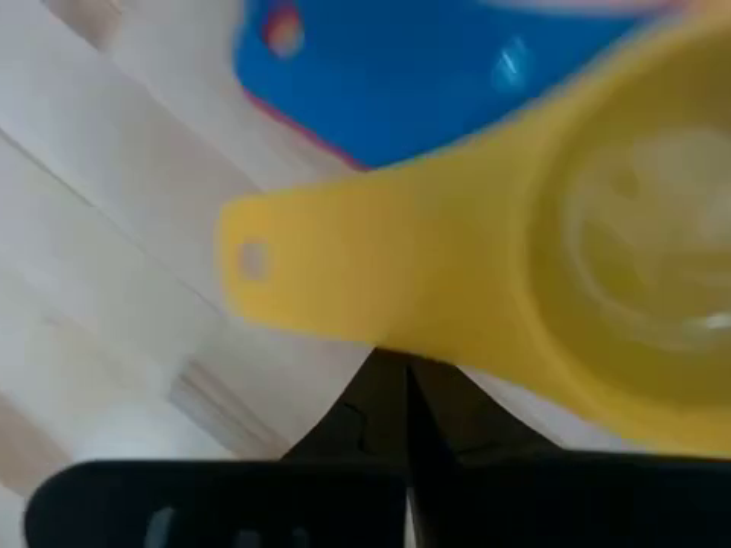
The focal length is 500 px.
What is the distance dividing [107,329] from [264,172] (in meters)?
0.086

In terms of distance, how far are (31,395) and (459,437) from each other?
0.644 ft

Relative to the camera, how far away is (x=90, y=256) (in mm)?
173

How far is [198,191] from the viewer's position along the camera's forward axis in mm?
161

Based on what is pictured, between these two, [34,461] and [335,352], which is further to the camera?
[34,461]

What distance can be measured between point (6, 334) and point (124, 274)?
6.1 centimetres

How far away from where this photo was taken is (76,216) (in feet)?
0.557

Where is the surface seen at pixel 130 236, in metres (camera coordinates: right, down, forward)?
(-0.082, -0.013, 0.169)

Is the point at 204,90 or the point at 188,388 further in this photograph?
the point at 188,388

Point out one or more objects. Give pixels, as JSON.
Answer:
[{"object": "handle", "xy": [357, 289]}]

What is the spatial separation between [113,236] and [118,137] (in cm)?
3.4

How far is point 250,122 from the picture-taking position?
0.153m

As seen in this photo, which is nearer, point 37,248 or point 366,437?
point 366,437

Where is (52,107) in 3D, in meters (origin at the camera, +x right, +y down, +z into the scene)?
(-0.105, -0.056, 0.161)

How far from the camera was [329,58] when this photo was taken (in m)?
0.133

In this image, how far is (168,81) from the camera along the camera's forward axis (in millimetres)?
153

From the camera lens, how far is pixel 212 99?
0.501ft

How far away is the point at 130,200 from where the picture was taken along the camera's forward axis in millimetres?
165
